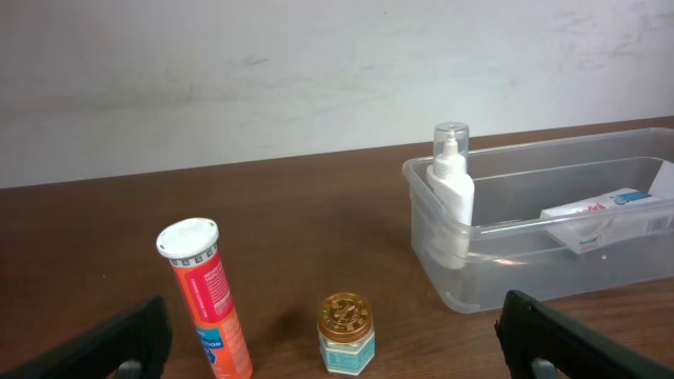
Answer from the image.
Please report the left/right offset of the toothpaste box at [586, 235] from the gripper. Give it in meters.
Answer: Looks like 0.189 meters to the right.
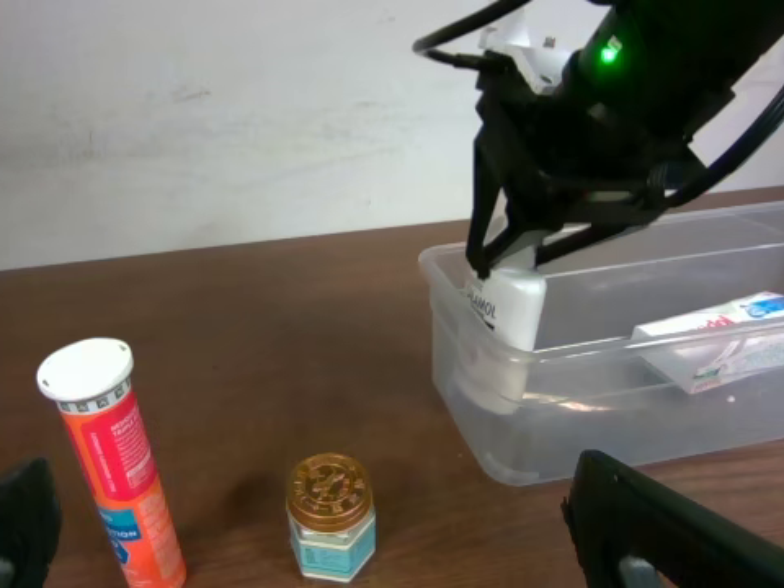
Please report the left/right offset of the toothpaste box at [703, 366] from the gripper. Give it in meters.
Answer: Looks like 0.189 meters to the right.
